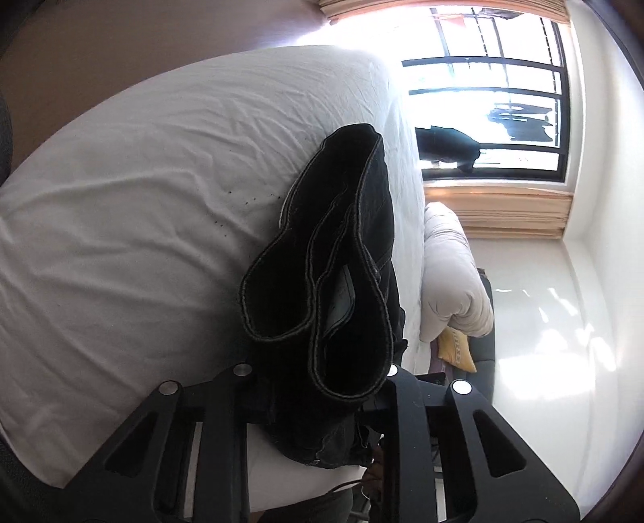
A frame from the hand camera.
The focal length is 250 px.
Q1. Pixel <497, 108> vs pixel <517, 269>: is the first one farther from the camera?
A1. No.

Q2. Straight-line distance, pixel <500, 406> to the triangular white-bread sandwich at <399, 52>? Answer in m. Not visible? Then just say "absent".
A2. absent

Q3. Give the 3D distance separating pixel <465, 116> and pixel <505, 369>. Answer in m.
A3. 2.32

